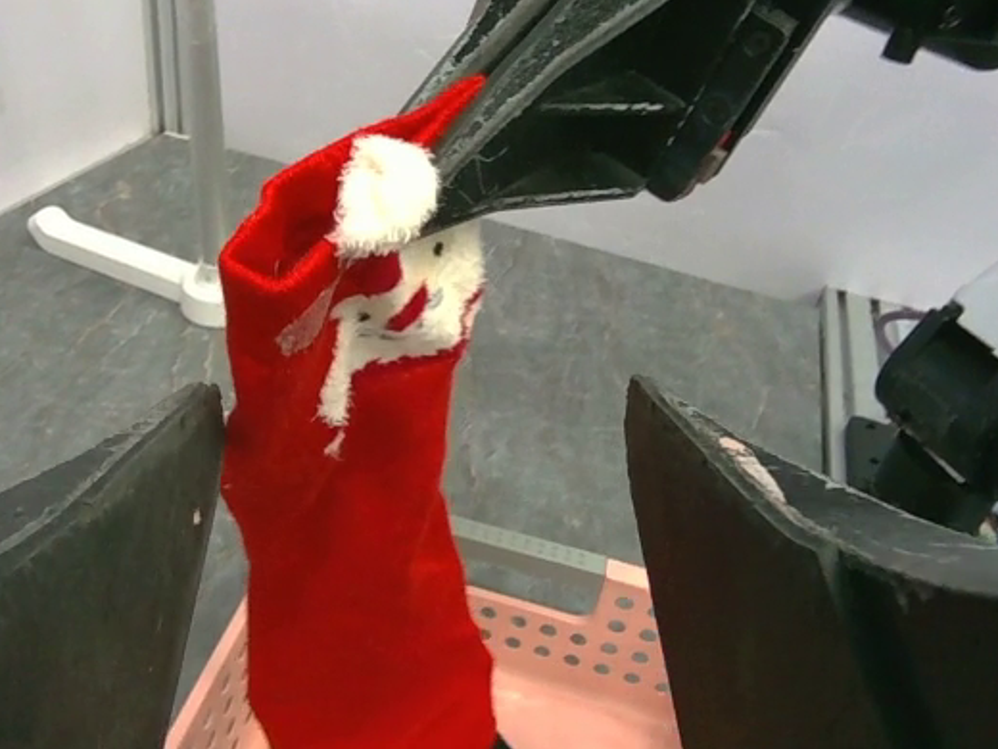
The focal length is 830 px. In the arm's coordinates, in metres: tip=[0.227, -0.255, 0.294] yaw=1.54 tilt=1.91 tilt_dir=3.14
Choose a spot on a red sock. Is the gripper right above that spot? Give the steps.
Red sock: at (377, 360)
Going straight down, the gripper lands at: (422, 398)
Offset right in the image ≈ -0.008 m
Offset up in the image ≈ 0.005 m
Image right, in the arm's axes = (cos(yaw), sin(yaw)) = (cos(1.54), sin(1.54)) = (0.031, 1.000)
Image up, in the arm's axes = (-sin(yaw), cos(yaw)) = (-1.000, 0.031)
Move = offset right · image right + offset up · image up = -0.008 · (0.031, 1.000) + 0.005 · (-1.000, 0.031) = (-0.005, -0.008) m
Target = tip + move = (0.227, -0.255) + (-0.005, -0.008) = (0.222, -0.263) m
Distance to move = √((-0.005)² + (-0.008)²) = 0.009 m
Lined up (within 0.02 m)? 0.009 < 0.02, so yes
